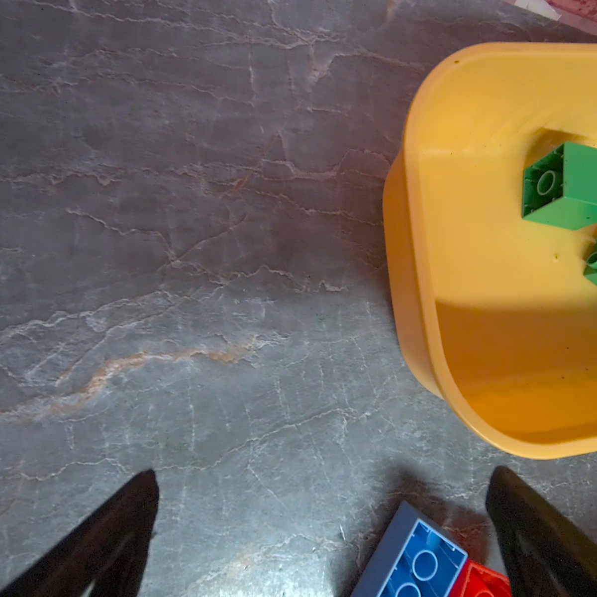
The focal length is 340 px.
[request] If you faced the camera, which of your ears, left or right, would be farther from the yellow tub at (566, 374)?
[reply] right
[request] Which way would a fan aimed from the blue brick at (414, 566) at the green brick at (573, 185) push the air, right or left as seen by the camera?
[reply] right
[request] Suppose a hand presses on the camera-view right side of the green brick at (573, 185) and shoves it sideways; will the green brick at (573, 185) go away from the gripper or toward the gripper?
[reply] toward the gripper
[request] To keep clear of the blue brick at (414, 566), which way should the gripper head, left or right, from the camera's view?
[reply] left
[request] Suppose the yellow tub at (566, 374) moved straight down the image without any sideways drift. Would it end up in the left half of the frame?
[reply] no
